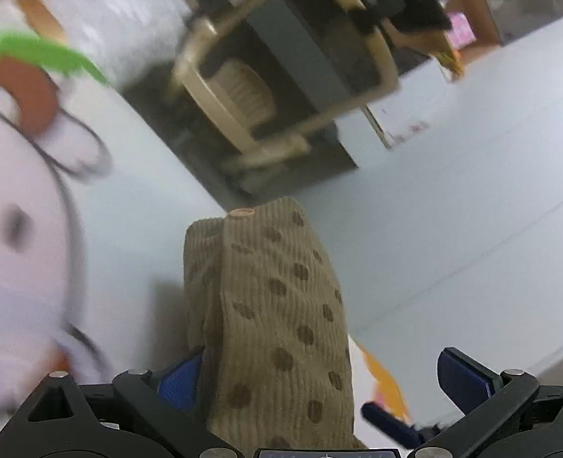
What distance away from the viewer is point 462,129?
4.331 ft

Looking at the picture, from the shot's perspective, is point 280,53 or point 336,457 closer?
point 336,457

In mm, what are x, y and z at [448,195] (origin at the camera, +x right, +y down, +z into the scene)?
(568, -124, 1166)

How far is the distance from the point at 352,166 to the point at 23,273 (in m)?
1.566

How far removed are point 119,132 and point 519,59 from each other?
6.056 ft

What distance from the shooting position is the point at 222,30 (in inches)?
34.21

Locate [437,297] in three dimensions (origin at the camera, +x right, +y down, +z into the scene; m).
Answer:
(0.442, 0.190, 0.963)

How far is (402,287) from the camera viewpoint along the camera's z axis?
3.485ft

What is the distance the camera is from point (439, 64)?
144.8 cm

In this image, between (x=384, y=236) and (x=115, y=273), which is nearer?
(x=115, y=273)

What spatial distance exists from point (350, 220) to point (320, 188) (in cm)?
30.8

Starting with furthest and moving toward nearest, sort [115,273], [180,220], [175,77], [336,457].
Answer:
[175,77] > [180,220] > [115,273] > [336,457]

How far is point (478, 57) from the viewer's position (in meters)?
1.571

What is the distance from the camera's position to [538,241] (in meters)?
0.836

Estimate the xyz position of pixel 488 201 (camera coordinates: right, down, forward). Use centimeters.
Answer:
(65.4, -10.1, 103.5)

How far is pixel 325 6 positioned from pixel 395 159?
0.810 meters

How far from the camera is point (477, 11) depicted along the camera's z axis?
148.0cm

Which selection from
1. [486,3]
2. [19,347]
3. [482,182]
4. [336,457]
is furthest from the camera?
[486,3]

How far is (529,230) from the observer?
876 millimetres

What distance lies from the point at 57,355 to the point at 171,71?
2.967 feet

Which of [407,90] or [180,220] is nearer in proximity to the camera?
[180,220]

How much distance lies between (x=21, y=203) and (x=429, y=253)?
1098 millimetres

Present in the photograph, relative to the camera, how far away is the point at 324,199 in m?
1.596
